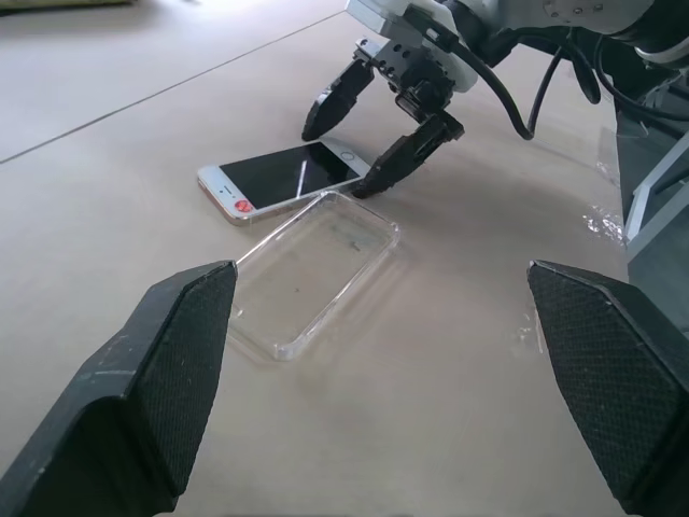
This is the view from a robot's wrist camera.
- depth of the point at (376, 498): 6.3 inches
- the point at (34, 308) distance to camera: 7.5 inches
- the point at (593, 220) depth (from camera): 13.6 inches
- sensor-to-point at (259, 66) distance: 16.4 inches
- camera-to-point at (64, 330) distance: 7.3 inches
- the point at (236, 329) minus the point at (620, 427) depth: 5.3 inches
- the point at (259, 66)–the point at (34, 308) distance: 12.5 inches
